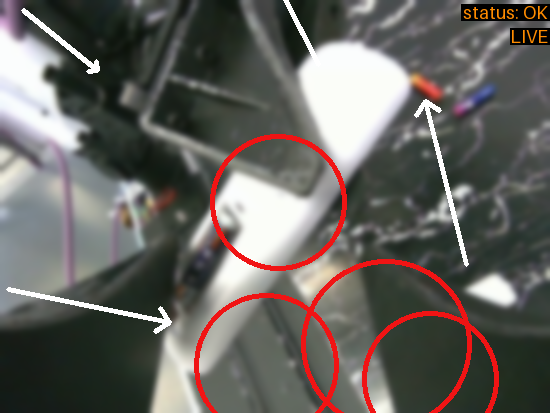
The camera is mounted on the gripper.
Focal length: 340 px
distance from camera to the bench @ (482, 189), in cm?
32.6cm
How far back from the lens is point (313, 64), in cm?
11.8cm
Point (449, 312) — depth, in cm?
7.3cm
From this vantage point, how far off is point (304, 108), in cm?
10.7cm
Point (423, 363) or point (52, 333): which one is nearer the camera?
point (52, 333)
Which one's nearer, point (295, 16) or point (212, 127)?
point (212, 127)
